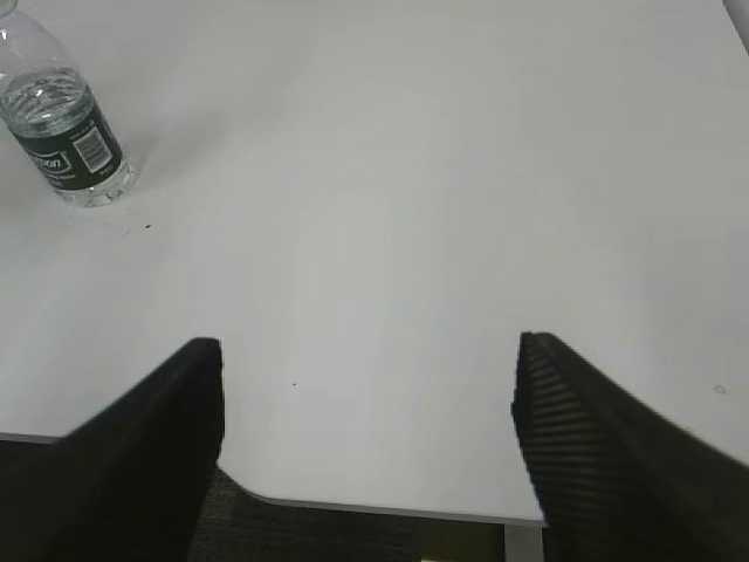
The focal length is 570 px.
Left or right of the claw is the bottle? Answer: left
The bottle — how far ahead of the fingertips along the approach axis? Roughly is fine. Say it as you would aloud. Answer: thirty centimetres
